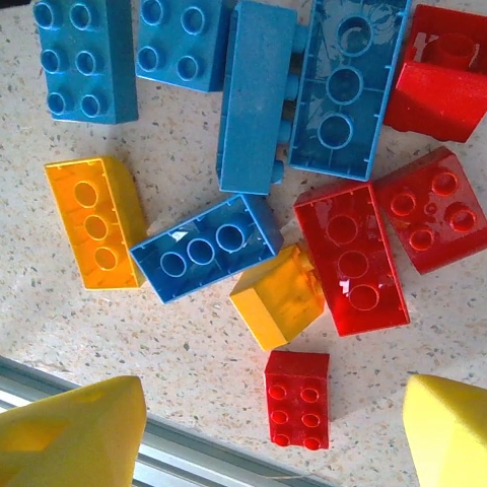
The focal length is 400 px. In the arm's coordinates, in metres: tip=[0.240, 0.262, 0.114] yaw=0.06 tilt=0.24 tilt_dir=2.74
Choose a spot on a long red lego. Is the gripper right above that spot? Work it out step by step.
Long red lego: pixel (339, 215)
Spot straight below the gripper: (312, 264)
Offset right in the image ≈ 0.010 m
Offset up in the image ≈ 0.021 m
Image right, in the arm's axes = (cos(yaw), sin(yaw)) = (cos(0.06), sin(0.06)) = (0.998, 0.060)
Image up, in the arm's axes = (-sin(yaw), cos(yaw)) = (-0.060, 0.998)
Move = offset right × image right + offset up × image up = 0.010 × (0.998, 0.060) + 0.021 × (-0.060, 0.998) = (0.009, 0.022) m
Goal = tip + move = (0.240, 0.262) + (0.009, 0.022) = (0.249, 0.284) m
Length of the move = √(0.009² + 0.022²) = 0.024 m
Lined up (within 0.02 m)? 0.024 ≥ 0.02, so no
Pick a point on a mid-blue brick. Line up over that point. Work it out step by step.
Mid-blue brick: pixel (357, 36)
Spot straight below the gripper: (312, 264)
Offset right in the image ≈ 0.014 m
Offset up in the image ≈ 0.085 m
Image right, in the arm's axes = (cos(yaw), sin(yaw)) = (cos(0.06), sin(0.06)) = (0.998, 0.060)
Image up, in the arm's axes = (-sin(yaw), cos(yaw)) = (-0.060, 0.998)
Move = offset right × image right + offset up × image up = 0.014 × (0.998, 0.060) + 0.085 × (-0.060, 0.998) = (0.009, 0.086) m
Goal = tip + move = (0.240, 0.262) + (0.009, 0.086) = (0.249, 0.348) m
Length of the move = √(0.009² + 0.086²) = 0.086 m
Lined up to begin with (within 0.02 m)? 0.086 ≥ 0.02, so no
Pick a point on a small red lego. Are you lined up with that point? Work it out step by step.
Small red lego: pixel (429, 200)
Spot straight below the gripper: (312, 264)
Offset right in the image ≈ 0.044 m
Offset up in the image ≈ 0.027 m
Image right, in the arm's axes = (cos(yaw), sin(yaw)) = (cos(0.06), sin(0.06)) = (0.998, 0.060)
Image up, in the arm's axes = (-sin(yaw), cos(yaw)) = (-0.060, 0.998)
Move = offset right × image right + offset up × image up = 0.044 × (0.998, 0.060) + 0.027 × (-0.060, 0.998) = (0.042, 0.030) m
Goal = tip + move = (0.240, 0.262) + (0.042, 0.030) = (0.282, 0.292) m
Length of the move = √(0.042² + 0.030²) = 0.052 m
Lined up (within 0.02 m)? 0.052 ≥ 0.02, so no
